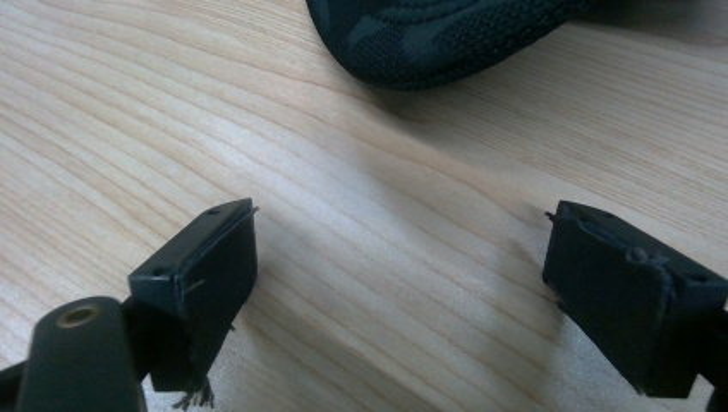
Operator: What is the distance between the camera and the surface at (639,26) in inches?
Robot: 5.9 inches
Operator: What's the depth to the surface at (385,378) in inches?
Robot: 3.7 inches
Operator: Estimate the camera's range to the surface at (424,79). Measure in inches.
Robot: 4.2 inches
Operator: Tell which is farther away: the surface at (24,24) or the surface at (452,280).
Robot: The surface at (24,24)
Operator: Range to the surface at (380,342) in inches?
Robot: 3.9 inches
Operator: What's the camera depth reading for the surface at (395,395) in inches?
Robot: 3.7 inches
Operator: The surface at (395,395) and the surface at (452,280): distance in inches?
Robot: 1.3 inches
